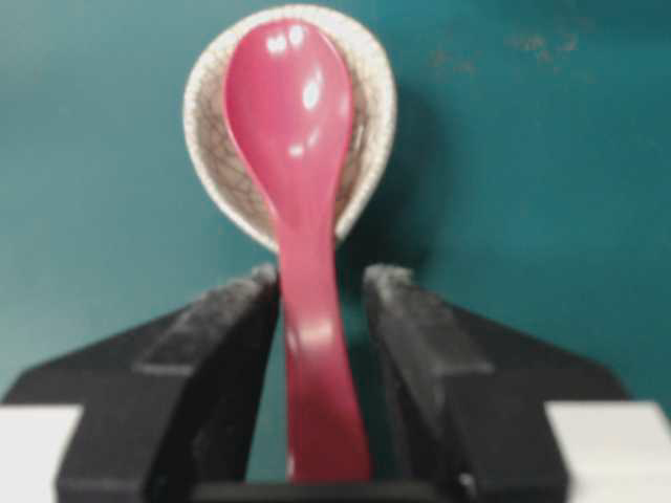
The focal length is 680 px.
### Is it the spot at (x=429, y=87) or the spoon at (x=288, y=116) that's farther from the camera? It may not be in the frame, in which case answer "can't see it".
Comparing the spot at (x=429, y=87) with the spoon at (x=288, y=116), the object at greater depth is the spot at (x=429, y=87).

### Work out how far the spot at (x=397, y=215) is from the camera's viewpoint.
In this image, the depth of the spot at (x=397, y=215) is roughly 8.4 inches.

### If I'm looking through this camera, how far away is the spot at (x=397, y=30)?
The spot at (x=397, y=30) is at a depth of 9.9 inches.

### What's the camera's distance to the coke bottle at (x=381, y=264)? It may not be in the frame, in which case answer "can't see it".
can't see it

